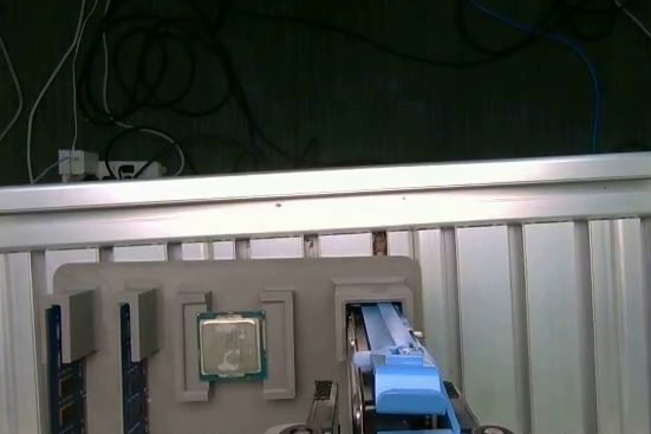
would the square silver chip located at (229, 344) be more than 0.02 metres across yes
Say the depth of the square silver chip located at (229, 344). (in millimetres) Looks like 253 millimetres.
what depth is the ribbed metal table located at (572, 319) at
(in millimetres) Depth: 276 millimetres.
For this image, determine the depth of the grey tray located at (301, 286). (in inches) Estimated at 10.4 inches.
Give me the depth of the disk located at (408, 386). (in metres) It's about 0.116 metres away.
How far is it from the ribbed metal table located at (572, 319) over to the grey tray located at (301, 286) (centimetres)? approx 16.1 centimetres
